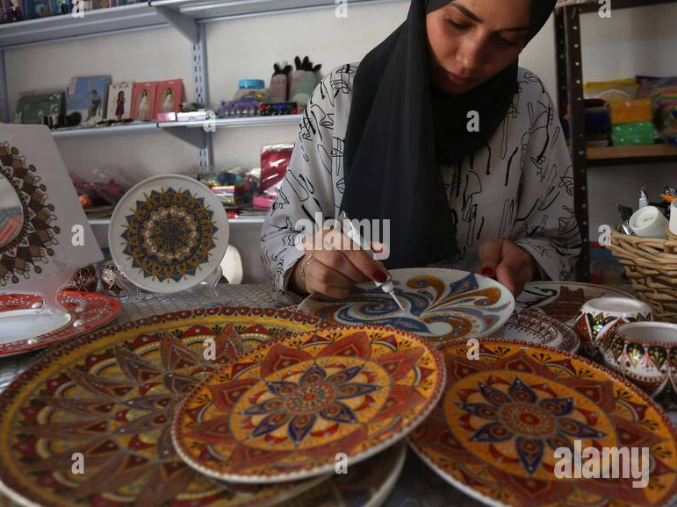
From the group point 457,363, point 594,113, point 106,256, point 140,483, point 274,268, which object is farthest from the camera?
point 106,256

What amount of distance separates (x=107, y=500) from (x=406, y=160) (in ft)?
2.68

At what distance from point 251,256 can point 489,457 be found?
245 centimetres

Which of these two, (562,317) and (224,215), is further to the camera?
(224,215)

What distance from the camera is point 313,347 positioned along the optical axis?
557 millimetres

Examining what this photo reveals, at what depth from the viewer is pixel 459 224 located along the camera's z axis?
1238mm

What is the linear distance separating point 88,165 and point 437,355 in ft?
9.44

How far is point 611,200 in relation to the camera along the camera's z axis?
2270 millimetres

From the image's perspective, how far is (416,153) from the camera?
1044mm

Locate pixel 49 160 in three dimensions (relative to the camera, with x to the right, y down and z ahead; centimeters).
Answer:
(-46, -15, 94)

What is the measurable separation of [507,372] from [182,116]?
2.19 m

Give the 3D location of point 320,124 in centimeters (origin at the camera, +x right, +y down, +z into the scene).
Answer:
(-4, -28, 127)

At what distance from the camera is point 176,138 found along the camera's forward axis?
2796 millimetres

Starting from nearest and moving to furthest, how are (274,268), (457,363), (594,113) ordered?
(457,363)
(274,268)
(594,113)

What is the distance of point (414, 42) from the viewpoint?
104 cm

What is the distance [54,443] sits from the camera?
0.45m

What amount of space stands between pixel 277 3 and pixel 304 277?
1.88 metres

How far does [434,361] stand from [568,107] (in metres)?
1.68

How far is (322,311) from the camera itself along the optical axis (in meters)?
0.81

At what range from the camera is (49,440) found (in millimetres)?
454

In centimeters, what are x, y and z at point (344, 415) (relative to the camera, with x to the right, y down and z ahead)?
(0, 12, 43)

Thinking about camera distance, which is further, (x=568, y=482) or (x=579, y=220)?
(x=579, y=220)
